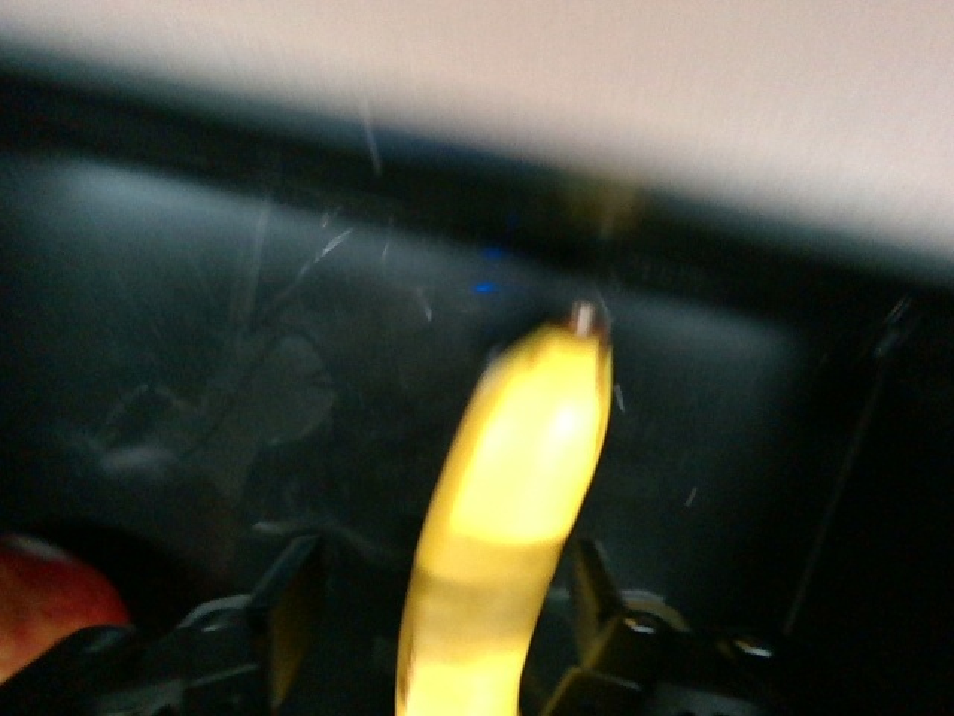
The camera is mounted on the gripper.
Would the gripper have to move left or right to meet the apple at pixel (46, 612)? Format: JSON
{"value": "left"}
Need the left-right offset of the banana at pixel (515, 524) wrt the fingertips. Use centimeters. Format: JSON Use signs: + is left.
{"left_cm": -1.8}
